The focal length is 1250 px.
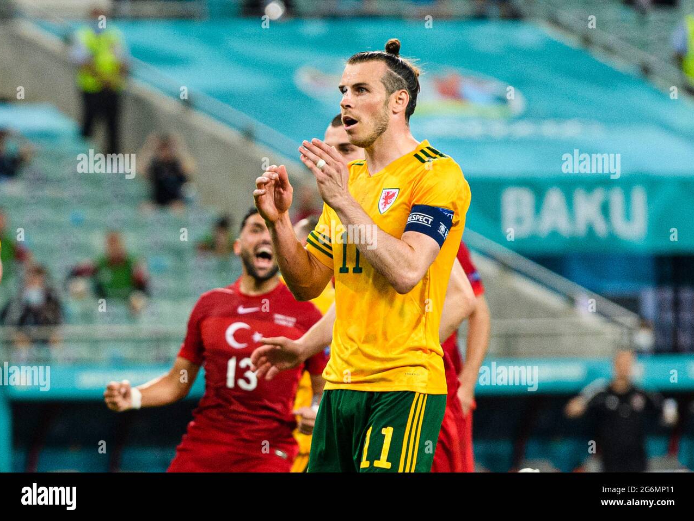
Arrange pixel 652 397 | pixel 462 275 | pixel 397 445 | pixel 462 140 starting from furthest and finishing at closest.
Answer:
pixel 462 140
pixel 652 397
pixel 462 275
pixel 397 445

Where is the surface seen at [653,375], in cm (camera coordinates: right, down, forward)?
(302, 113, 1226)

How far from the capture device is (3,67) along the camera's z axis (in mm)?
19379

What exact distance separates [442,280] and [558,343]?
8.87 metres

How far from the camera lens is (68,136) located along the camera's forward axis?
18.0 meters

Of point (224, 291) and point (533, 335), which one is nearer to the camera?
point (224, 291)

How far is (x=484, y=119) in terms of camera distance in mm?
17764

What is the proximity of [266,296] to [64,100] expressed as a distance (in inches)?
526

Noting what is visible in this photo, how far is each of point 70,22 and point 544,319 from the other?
9.45 metres

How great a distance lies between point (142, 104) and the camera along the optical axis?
17.8m

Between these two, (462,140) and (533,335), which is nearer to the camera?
(533,335)

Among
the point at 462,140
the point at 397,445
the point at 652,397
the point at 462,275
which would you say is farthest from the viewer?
the point at 462,140

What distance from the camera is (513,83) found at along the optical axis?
62.6ft

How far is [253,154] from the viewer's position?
16610 millimetres

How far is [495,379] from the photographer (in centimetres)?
1191

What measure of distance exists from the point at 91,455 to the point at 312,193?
3689 millimetres

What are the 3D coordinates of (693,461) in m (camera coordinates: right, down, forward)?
(3.54, 2.05, 12.72)

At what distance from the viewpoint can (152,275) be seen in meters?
14.8

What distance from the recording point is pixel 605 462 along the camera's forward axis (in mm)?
11444

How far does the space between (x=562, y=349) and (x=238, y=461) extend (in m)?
7.73

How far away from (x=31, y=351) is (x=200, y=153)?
5.69 meters

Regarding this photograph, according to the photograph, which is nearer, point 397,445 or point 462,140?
point 397,445

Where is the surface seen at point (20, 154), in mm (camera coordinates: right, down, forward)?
(-4339, -1409, 16597)
